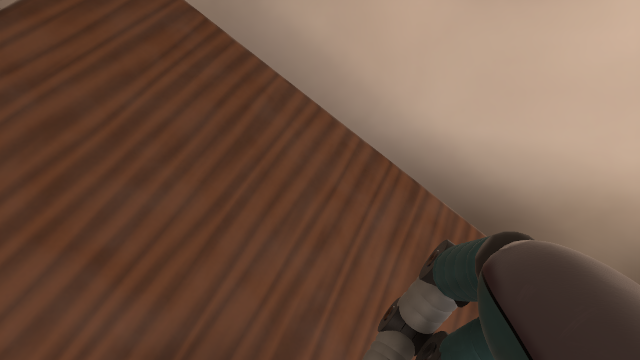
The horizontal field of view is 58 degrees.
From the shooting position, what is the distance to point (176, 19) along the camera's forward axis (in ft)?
1.657

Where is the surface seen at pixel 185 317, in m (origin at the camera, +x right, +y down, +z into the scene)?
(-0.084, 0.086, 0.359)

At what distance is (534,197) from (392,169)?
380 millimetres

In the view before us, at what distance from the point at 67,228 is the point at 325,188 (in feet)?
0.696

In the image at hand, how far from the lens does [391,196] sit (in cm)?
53.1

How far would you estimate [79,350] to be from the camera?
31.6 centimetres

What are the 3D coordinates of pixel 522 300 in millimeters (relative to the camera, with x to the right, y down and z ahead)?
(39, 23, 110)

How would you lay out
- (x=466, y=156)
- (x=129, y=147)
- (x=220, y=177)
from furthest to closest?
(x=466, y=156) → (x=220, y=177) → (x=129, y=147)

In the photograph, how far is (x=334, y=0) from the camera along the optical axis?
75.9cm

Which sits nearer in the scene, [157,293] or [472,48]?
[157,293]

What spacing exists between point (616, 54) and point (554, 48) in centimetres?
6.9

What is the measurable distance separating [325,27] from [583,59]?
330 mm

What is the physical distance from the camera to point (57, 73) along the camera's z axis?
1.336 feet

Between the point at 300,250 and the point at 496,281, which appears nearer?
the point at 496,281

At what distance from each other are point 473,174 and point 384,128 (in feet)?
0.487

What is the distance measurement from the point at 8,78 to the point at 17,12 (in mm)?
64

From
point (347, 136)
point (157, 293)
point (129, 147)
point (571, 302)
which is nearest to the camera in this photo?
point (571, 302)

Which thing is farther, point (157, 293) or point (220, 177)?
point (220, 177)

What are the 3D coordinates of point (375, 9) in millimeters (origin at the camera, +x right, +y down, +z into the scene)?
(72, -221, 747)

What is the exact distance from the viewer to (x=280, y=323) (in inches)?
15.49

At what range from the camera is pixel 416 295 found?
0.606 ft

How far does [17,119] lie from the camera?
0.371 meters

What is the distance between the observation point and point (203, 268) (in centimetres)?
38.5
